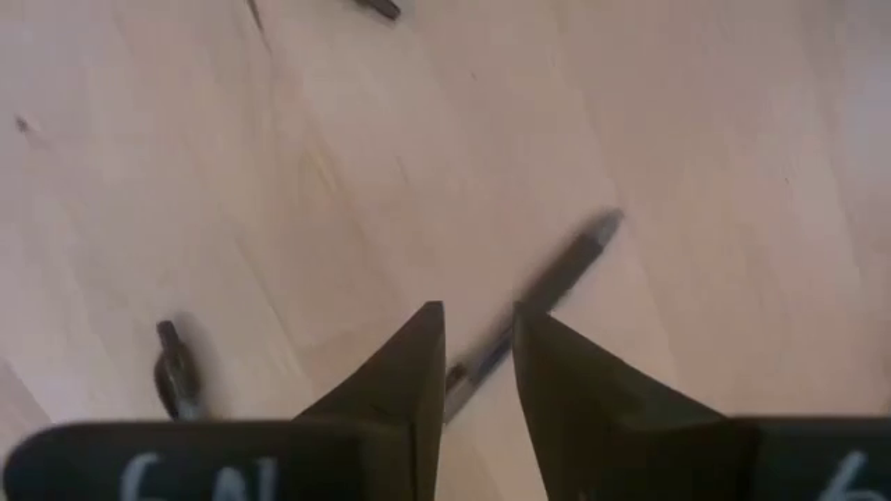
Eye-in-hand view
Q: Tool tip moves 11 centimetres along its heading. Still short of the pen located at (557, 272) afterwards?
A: no
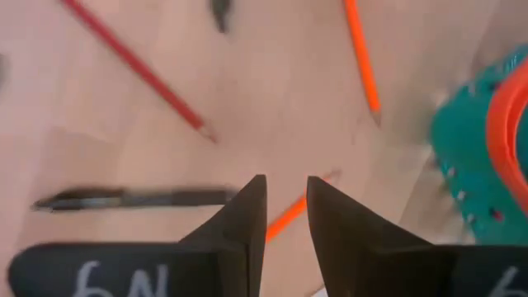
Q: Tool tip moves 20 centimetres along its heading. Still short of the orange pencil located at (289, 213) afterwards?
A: no
